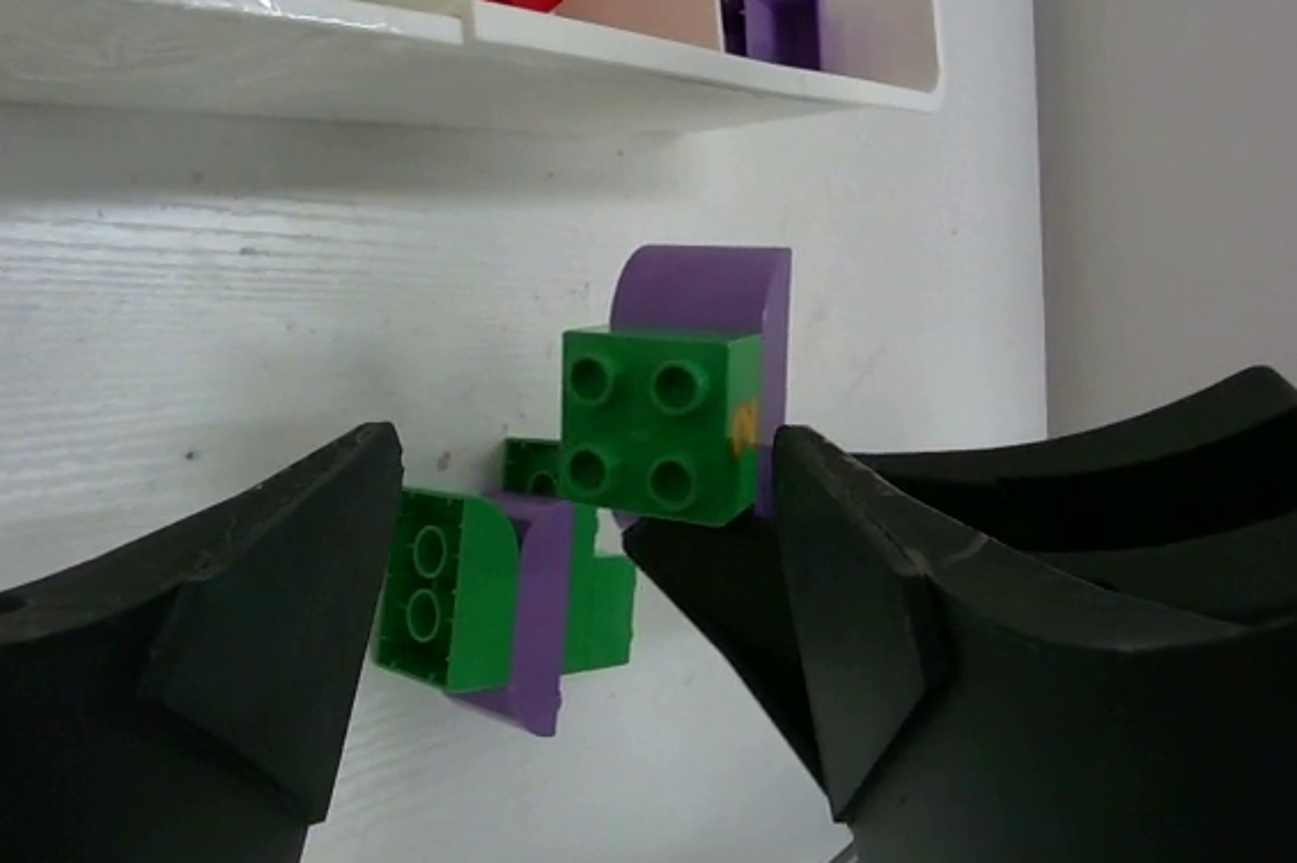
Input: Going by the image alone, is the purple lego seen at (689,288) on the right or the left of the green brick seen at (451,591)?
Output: right
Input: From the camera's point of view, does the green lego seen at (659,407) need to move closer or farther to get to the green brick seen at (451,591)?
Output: farther
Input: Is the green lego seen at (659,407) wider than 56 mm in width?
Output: No.
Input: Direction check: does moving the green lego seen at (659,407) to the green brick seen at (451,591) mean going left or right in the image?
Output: left
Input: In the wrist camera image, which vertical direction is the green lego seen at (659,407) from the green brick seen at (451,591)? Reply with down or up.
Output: up
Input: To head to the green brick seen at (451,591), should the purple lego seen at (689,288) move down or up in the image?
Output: down
